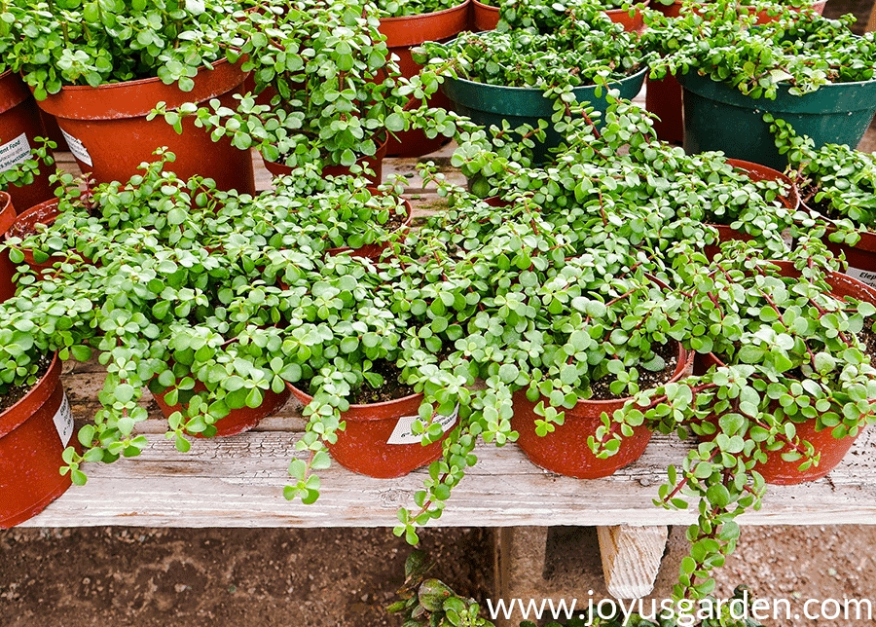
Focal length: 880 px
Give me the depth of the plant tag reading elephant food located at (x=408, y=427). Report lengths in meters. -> 0.775 metres.
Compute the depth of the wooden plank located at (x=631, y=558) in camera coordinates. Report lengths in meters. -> 0.881 metres.
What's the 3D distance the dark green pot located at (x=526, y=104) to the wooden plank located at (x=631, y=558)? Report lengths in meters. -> 0.492 metres.
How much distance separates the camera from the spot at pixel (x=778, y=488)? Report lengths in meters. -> 0.811 metres.
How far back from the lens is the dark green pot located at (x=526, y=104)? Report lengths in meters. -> 0.964 metres.
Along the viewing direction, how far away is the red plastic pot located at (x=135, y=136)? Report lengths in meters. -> 0.899 metres.
